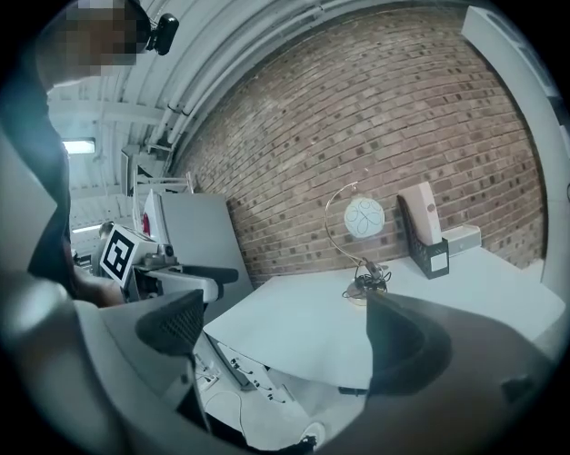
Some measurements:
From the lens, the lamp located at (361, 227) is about 38.2 centimeters away.
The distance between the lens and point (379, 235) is 61.6 centimeters.
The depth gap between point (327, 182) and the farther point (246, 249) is 39.8 centimeters.
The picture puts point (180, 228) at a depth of 69.4 centimeters.
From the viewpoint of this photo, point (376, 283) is 41.6 centimeters away.
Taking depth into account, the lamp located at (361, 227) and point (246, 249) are 92.1 centimeters apart.
